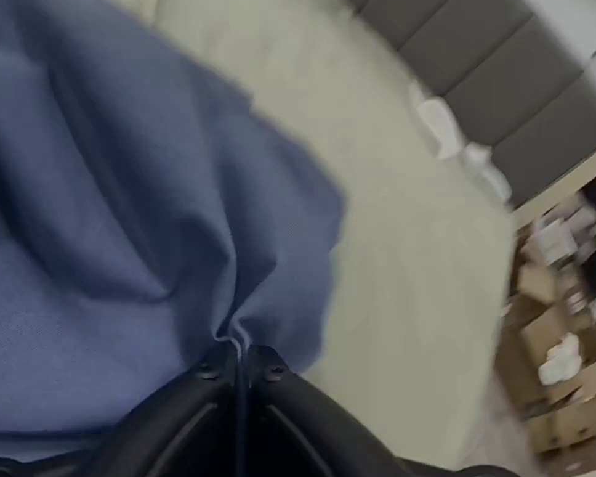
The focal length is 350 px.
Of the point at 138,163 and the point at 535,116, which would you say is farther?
the point at 535,116

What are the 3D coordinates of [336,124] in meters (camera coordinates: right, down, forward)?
(0.035, -0.099, 0.293)

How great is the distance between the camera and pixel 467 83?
0.698m

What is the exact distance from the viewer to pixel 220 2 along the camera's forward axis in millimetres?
283

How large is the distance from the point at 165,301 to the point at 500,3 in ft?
2.865

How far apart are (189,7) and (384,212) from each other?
23.4cm

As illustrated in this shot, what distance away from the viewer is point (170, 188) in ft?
0.370

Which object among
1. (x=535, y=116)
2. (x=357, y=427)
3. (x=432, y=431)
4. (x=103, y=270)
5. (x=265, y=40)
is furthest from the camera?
(x=535, y=116)

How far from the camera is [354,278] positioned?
0.200 m

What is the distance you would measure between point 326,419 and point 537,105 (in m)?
0.827

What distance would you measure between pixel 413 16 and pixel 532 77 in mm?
317

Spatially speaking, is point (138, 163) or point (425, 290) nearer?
point (138, 163)

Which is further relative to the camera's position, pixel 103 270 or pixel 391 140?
pixel 391 140

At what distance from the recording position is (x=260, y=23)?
0.313 meters

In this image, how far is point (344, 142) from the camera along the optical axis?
28.5 centimetres

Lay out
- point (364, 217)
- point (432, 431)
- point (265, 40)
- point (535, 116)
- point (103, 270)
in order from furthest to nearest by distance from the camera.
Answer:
point (535, 116), point (265, 40), point (364, 217), point (432, 431), point (103, 270)

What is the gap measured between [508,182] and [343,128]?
62.0cm

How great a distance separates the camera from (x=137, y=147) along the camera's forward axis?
0.362 feet

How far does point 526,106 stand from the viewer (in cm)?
64.0

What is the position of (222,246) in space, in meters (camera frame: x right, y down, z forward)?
(-0.025, 0.003, 0.117)

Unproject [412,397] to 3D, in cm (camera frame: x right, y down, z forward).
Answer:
(6.7, 9.1, 18.2)

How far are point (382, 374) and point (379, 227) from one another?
0.356ft

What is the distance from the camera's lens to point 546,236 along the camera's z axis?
1.843m
